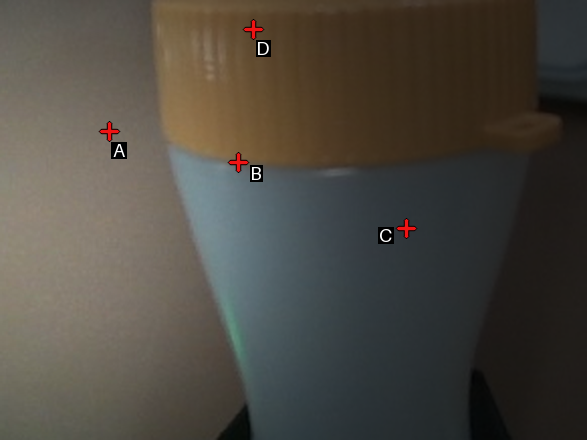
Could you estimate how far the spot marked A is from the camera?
49.3 cm, roughly.
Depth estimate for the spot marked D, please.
8.4 cm, roughly.
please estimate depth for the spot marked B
The camera is 9.0 cm from the spot marked B.
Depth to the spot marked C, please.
I'd estimate 9.1 cm.
